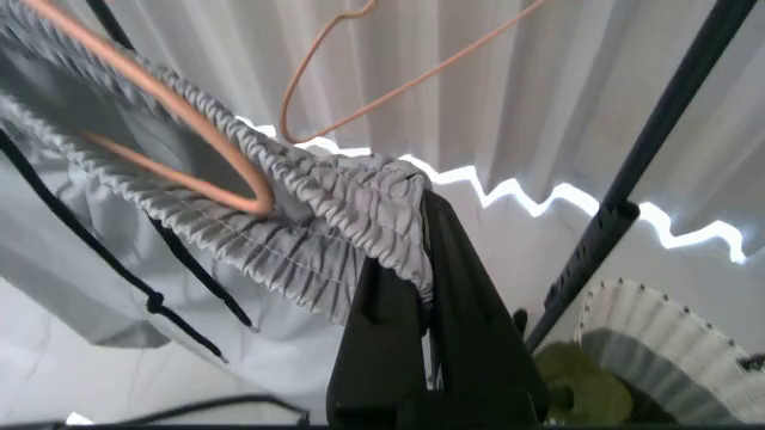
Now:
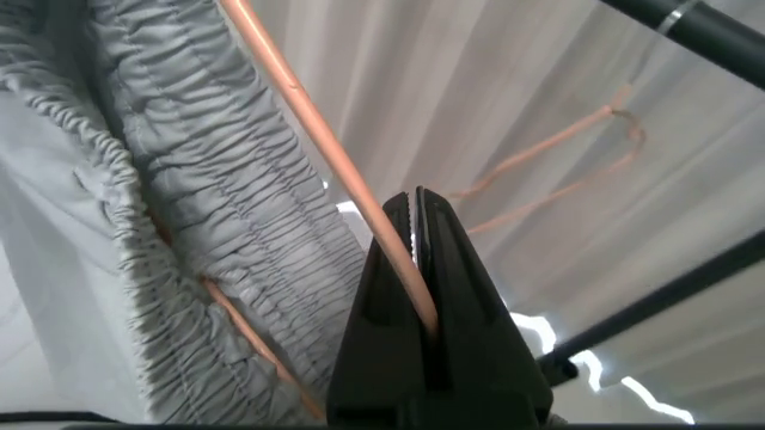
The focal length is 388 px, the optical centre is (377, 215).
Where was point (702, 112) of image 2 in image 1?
out of view
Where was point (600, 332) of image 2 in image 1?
[643, 150]
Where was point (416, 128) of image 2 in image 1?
[430, 48]
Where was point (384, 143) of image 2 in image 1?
[407, 80]
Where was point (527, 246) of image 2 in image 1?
[596, 127]
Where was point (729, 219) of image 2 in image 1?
out of view
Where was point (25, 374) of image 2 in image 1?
[172, 376]
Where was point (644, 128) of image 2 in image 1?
out of view
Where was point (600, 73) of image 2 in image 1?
out of view
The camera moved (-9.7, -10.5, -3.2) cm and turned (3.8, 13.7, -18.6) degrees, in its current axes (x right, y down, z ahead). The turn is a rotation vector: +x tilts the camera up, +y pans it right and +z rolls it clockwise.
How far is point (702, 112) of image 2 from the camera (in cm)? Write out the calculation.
Same point in image 1: out of view, so can't triangulate
Estimated depth ~ 78.3 cm
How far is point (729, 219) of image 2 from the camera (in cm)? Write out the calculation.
Same point in image 1: out of view, so can't triangulate
Estimated depth ~ 86.8 cm
